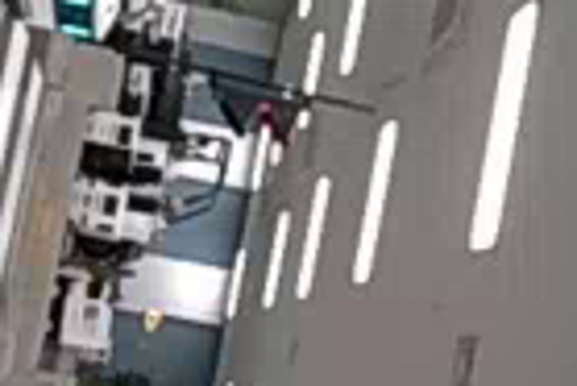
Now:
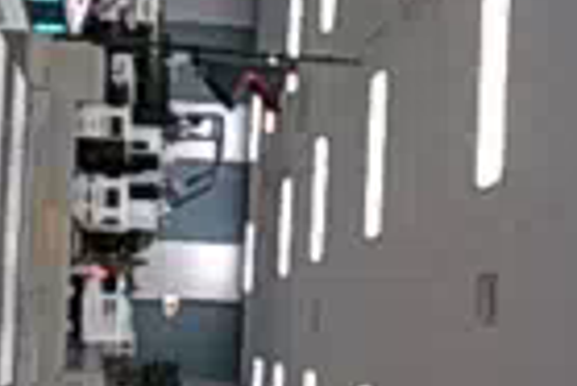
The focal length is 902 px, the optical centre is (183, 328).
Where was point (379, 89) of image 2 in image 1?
[388, 138]
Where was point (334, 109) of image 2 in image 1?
[341, 151]
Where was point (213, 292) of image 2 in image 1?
[196, 312]
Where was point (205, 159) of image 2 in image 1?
[207, 181]
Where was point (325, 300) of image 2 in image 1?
[305, 337]
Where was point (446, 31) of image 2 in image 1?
[462, 92]
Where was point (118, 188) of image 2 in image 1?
[117, 197]
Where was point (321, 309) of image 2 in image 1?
[300, 344]
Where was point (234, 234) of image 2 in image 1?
[225, 258]
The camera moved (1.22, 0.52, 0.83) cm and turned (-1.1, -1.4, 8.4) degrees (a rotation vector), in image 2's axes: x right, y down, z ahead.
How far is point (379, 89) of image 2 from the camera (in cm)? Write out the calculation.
Same point in image 1: (388, 138)
Lens distortion: small
Corrected for the turn = (388, 138) rotated by (1.1, 1.4, -8.4) degrees = (381, 89)
Parallax in x = 381 - 379 = 2 px, too small to triangulate
Estimated depth: about 689.3 cm
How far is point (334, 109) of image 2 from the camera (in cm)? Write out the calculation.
Same point in image 1: (341, 151)
Lens distortion: small
Corrected for the turn = (341, 151) rotated by (1.1, 1.4, -8.4) degrees = (335, 109)
Parallax in x = 335 - 334 = 1 px, too small to triangulate
Estimated depth: about 850.3 cm
